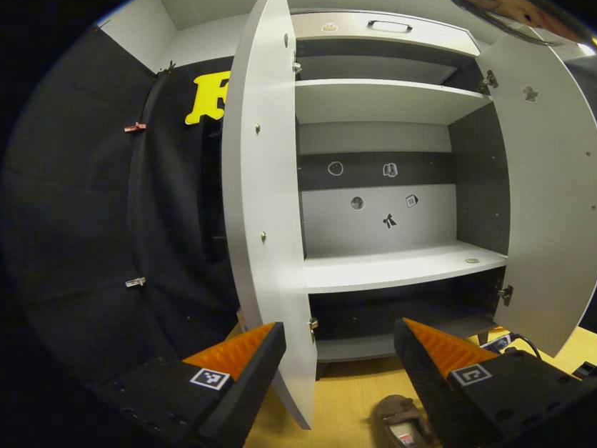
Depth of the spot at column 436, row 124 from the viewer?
58.4 centimetres.
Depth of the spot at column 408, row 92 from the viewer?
38.4 centimetres.
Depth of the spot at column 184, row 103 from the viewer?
81.3 centimetres.
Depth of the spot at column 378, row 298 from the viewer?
64.8 centimetres.
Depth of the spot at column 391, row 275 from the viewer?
42.8 centimetres.
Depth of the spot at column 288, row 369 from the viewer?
20.0 centimetres.
